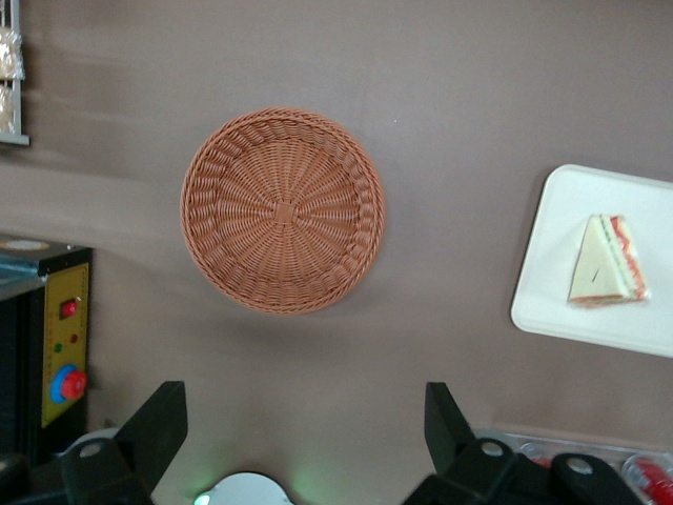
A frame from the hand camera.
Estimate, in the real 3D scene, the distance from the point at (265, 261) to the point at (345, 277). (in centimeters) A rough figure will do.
13

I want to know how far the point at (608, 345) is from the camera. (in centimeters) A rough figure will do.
66

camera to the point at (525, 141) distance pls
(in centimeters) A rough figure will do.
61

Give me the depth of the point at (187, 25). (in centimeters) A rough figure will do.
59

